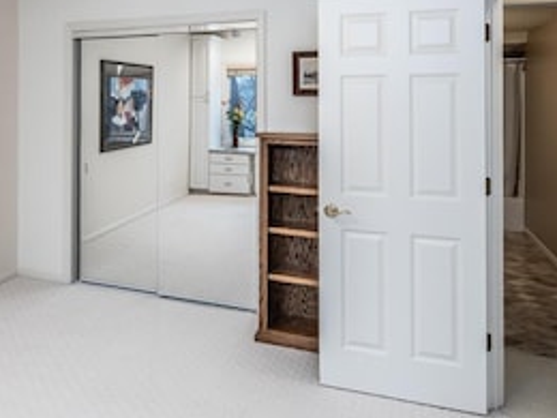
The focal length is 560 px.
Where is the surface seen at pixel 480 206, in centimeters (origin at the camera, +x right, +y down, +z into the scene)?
(89, -3, 284)

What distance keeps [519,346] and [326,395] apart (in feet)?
4.77

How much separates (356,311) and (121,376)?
4.17 feet

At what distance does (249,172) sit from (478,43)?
2.11 m

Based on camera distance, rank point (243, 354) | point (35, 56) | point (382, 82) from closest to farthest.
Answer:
point (382, 82), point (243, 354), point (35, 56)

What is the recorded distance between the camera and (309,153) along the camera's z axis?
12.0 feet

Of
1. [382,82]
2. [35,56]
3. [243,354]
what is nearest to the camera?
[382,82]

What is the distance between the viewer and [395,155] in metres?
2.89

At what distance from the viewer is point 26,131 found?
4315 millimetres

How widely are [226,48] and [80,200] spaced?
171 centimetres

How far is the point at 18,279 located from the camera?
4.38 metres

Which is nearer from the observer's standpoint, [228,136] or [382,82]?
[382,82]

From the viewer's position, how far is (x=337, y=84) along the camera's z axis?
289 centimetres

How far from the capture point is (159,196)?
14.7 feet

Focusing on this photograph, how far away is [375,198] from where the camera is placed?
2947 millimetres

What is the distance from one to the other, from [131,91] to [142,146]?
508mm

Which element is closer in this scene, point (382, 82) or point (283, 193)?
point (382, 82)

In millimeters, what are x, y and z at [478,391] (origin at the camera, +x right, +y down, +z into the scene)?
(878, 814, 2967)

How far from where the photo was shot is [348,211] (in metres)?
3.00

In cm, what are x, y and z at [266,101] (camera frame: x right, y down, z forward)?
(-10, -74, 381)

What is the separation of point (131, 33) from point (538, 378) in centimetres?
333

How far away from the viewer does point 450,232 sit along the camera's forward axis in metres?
2.89

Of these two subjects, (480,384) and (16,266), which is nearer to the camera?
(480,384)
